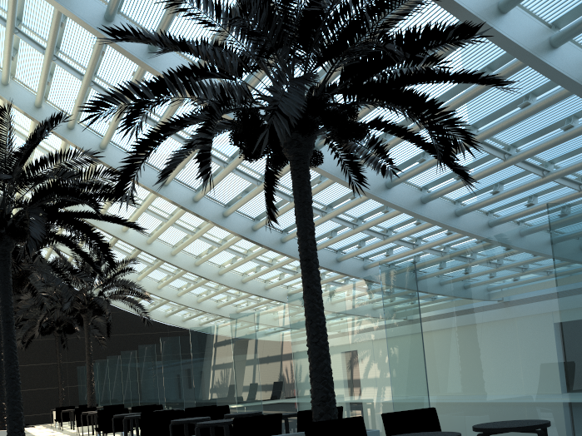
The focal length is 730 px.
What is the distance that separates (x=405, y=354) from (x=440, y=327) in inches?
21.3

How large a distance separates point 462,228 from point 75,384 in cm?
2566

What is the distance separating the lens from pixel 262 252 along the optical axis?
23236mm

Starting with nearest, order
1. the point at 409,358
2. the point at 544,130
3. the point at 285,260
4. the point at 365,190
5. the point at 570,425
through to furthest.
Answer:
the point at 570,425 < the point at 409,358 < the point at 544,130 < the point at 365,190 < the point at 285,260

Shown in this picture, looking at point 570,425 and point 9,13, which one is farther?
point 9,13

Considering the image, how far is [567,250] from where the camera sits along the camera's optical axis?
6.23 m

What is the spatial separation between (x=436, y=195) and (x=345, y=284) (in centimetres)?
623

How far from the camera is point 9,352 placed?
498 inches

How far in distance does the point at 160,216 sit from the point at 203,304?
32.9ft

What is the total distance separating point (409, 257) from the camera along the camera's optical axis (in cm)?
2221

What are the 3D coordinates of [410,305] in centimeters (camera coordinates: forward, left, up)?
(881, -146, -107)

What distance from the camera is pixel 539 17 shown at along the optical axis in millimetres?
10813

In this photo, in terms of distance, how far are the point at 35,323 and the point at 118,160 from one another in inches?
605

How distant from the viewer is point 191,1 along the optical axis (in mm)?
8361

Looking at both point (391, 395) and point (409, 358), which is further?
point (391, 395)

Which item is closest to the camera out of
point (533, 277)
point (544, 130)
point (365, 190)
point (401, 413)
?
point (533, 277)

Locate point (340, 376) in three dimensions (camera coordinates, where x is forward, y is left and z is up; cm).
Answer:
(1073, -74, -239)

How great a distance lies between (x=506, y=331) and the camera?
7.39 m

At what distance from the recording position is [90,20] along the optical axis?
1452 centimetres

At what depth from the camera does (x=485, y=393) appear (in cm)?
766

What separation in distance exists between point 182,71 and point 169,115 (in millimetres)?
7328

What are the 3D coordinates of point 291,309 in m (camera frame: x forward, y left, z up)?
(11.26, 0.00, -1.43)
